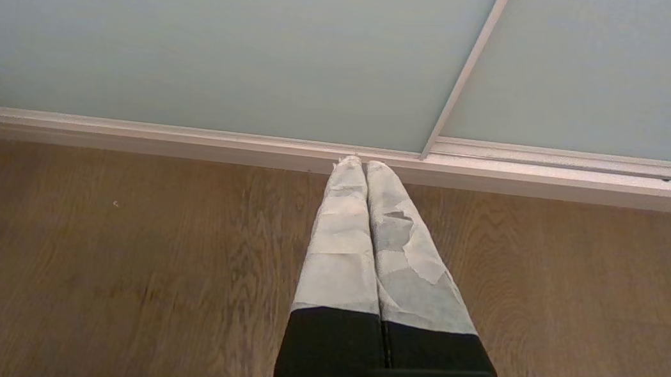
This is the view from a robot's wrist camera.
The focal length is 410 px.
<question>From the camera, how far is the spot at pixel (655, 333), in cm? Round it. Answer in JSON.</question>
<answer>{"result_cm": 72}</answer>
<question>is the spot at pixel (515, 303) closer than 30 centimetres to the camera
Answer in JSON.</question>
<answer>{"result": false}</answer>
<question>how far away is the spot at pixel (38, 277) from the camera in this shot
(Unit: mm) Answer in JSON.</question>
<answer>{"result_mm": 666}</answer>
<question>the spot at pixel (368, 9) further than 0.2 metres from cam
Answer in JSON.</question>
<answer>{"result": true}</answer>
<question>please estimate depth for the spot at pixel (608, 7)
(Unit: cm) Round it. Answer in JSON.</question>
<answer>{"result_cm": 45}</answer>
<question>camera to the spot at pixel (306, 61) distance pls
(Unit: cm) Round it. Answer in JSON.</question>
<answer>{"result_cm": 55}</answer>
